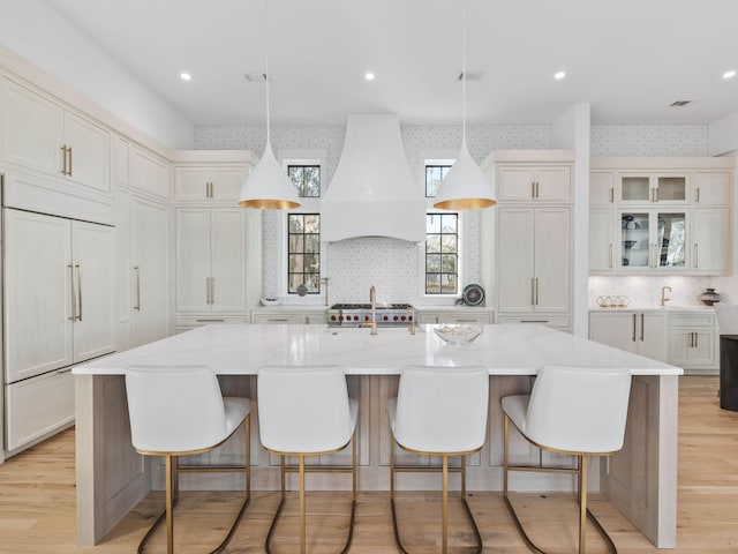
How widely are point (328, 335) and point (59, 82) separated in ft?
8.85

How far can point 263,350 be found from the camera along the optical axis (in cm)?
207

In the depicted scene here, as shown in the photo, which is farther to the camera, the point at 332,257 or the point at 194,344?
the point at 332,257

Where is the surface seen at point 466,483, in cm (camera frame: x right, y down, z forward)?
(56, 118, 223)

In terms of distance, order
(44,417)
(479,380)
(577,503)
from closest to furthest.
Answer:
(479,380) < (577,503) < (44,417)

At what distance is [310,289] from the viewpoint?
17.0 ft

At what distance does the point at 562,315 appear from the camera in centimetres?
444

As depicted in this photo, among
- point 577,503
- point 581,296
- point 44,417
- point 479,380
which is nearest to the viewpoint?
point 479,380

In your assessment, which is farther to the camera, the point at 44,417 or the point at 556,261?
the point at 556,261

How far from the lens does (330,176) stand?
16.7ft

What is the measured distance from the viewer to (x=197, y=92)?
418 cm

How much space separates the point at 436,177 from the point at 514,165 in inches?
41.2

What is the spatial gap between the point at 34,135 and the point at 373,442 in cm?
305

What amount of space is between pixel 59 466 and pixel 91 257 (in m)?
1.58

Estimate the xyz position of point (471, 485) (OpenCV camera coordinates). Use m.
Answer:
(0.59, 1.20, 2.24)

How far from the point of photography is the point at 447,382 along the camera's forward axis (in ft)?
5.15

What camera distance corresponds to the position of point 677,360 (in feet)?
15.2

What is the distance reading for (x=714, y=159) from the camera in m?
4.70

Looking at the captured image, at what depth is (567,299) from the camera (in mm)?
4441

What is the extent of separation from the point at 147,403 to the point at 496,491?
6.24 feet

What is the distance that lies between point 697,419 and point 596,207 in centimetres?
248

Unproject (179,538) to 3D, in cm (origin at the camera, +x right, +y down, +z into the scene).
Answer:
(-91, 125, 186)

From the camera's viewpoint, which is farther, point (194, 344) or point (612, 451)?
point (194, 344)
